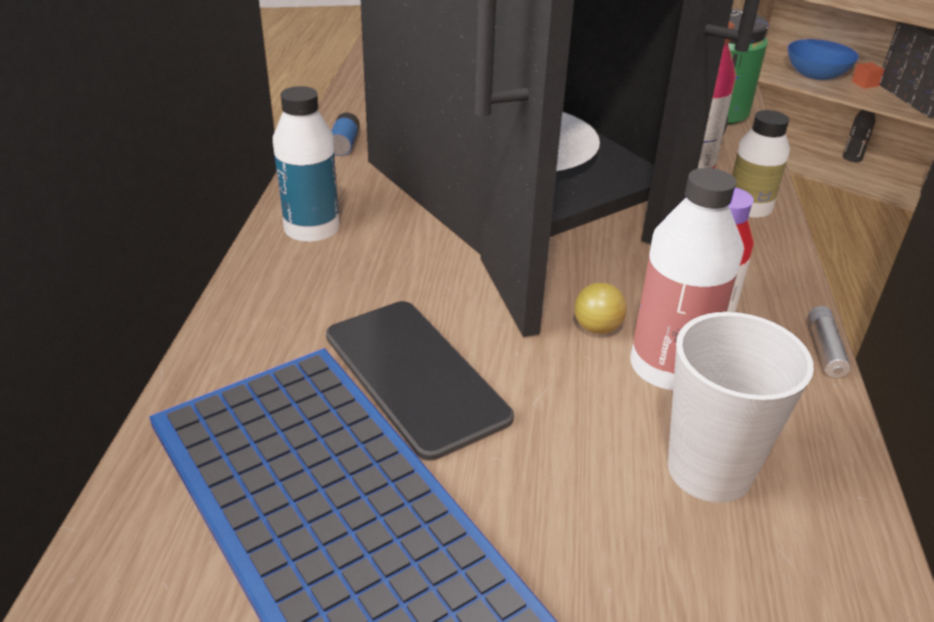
As seen in the photo, which lies farther from the camera: the surface at column 784, row 117 or the phone at column 419, row 380? -> surface at column 784, row 117
What's the z-distance of the battery at column 344, row 133 from the camera, in cm? -> 88.2
Work out how far the surface at column 479, row 513 is from the camera's viewpoint. (in cm) -> 53.5
What depth does the camera see the bottle at column 687, row 272 at, in cm? -> 56.8
Is the separation between the surface at column 401, row 102 and the camera under 40 cm? -> no
I want to know how far the surface at column 751, row 84 is from the camera. (in cm) -> 94.8
Calculate the distance from the battery at column 344, row 133 to the bottle at column 687, row 272. (in cm) -> 44.1
